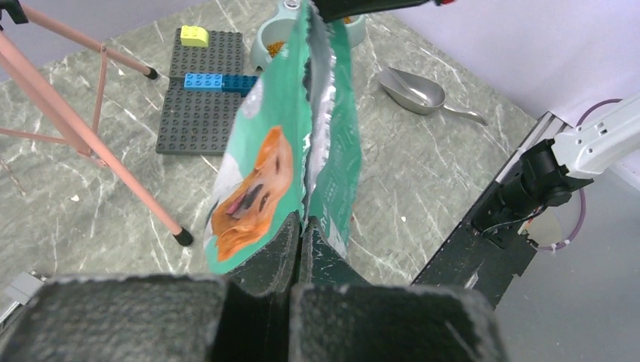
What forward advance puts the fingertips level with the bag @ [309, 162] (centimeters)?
2.3 cm

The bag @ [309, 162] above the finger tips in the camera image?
yes

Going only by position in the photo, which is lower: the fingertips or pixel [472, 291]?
pixel [472, 291]

